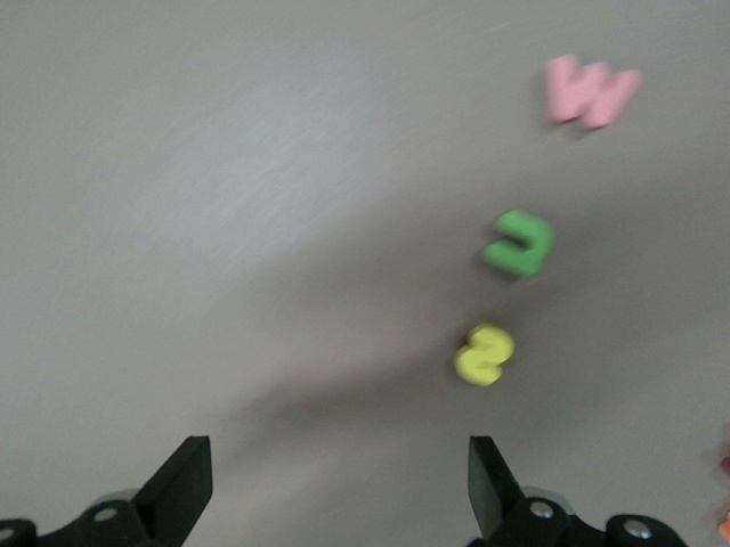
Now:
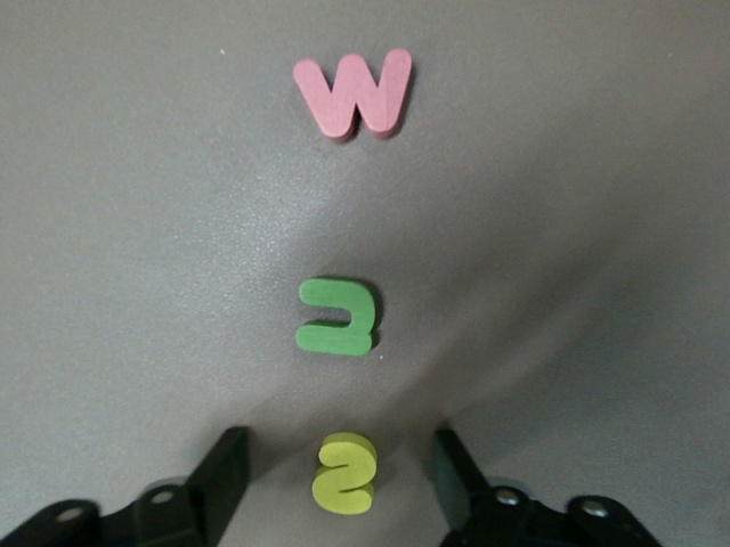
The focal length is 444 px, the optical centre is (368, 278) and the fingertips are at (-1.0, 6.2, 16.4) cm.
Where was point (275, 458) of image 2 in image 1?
[432, 332]
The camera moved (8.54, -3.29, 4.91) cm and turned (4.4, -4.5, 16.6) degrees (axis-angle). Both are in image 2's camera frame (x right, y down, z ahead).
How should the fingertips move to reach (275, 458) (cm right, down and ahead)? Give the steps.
Match in image 1: (432, 332)
Lens distortion: small
Corrected for the turn = (432, 332) rotated by (-4.4, 4.5, -16.6) degrees = (487, 341)
Shift in x = 487 - 275 = 212 px
Pixels from centre = 487 - 368 = 119 px
Depth = (focal length × move right - pixels from centre × move ahead) / shift = (444 × 8.54 - 119 × 4.91) / 212 = (3791.76 - 584.29) / 212 = 3207.47 / 212 = 15.1 cm
Right of the camera = (x - centre x) × depth / focal length = (275 - 368) × 15.1 / 444 = -3.2 cm
Down from the camera = (y - centre y) × depth / focal length = (458 - 278) × 15.1 / 444 = 6.1 cm
Offset = (right, down, depth) - fingertips = (-3.2, 6.1, 15.1) - (-1.0, 6.2, 16.4) = (-2.2, -0.1, -1.3) cm
If I closed now, would that point be between the fingertips? maybe
